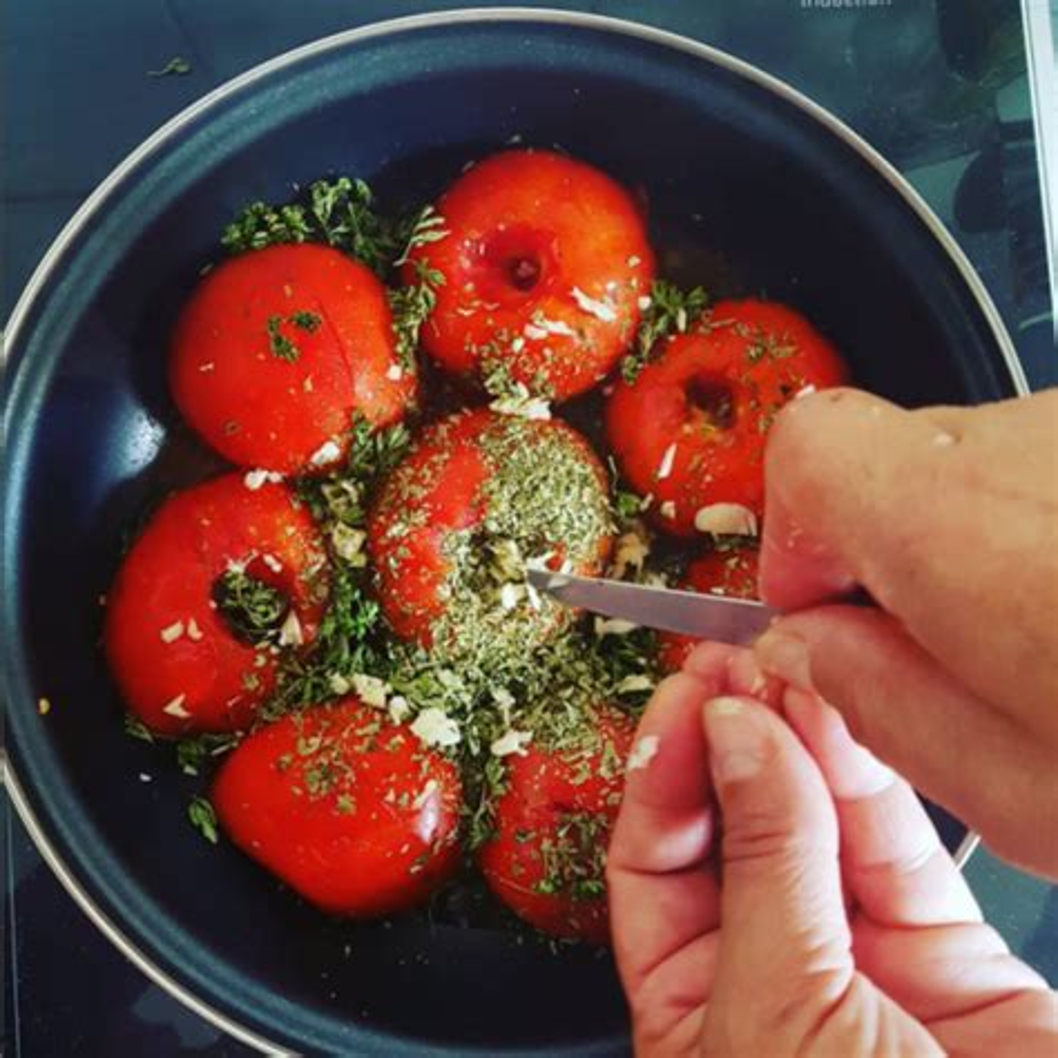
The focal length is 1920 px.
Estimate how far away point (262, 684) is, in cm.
50.7
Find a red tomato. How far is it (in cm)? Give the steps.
Location: (186, 614)
Endpoints: (148, 726), (264, 485)
Size in pixels = sqrt((264 - 148)^2 + (726 - 485)^2) = 267 px
Physical size ≈ 7.0 cm
Distance from the camera = focal length * physical size / size in pixels = 1920 * 7.0 / 267 = 50.3 cm
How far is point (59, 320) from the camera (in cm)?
48.9
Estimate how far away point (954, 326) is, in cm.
50.4
